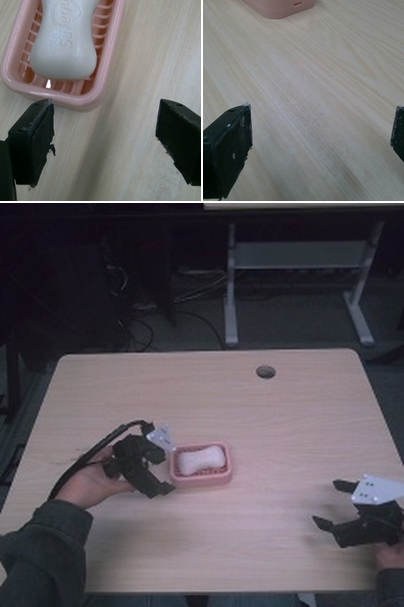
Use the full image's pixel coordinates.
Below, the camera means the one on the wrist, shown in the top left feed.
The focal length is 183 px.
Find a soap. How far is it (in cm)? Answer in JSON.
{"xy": [64, 41], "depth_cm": 12.6}
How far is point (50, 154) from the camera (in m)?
0.16
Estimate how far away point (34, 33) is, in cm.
16.3
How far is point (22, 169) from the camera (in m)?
0.07
